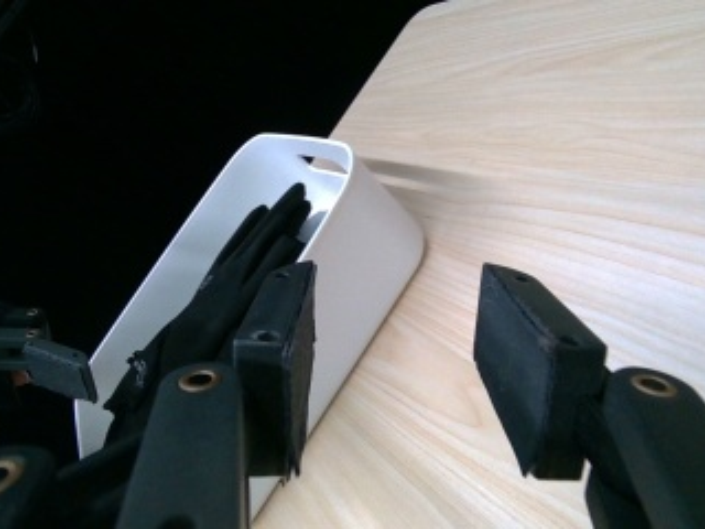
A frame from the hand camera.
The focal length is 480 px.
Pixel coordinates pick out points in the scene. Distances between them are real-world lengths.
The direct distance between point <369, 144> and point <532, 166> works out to 199 millimetres.
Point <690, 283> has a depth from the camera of 221 millimetres.
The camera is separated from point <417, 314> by 324 millimetres.
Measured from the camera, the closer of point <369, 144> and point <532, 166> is point <532, 166>.
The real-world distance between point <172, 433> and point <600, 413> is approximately 59 millimetres.
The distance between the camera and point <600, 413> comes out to 69 millimetres.
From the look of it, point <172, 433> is 58 millimetres from the camera.
